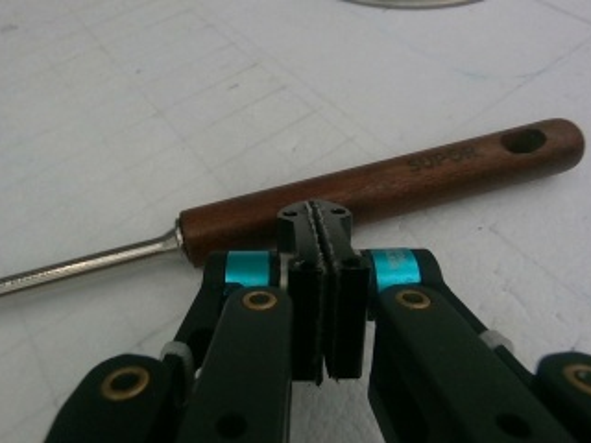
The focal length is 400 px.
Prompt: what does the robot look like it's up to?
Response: probably going to pick up the utensil

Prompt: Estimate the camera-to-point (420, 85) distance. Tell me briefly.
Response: 16.1 centimetres or so.

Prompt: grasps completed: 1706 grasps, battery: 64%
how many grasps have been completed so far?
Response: 1706 grasps have been completed so far.

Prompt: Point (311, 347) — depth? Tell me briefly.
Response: 7.6 centimetres from the camera.

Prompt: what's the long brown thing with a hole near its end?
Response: a wooden utensil handle

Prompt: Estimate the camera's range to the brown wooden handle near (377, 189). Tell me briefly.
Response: Its depth is about 11.8 centimetres.

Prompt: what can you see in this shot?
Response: a utensil with a wooden handle and metal shaft, a black gripper with blue parts, a white surface and the edge of something rounded at the top.

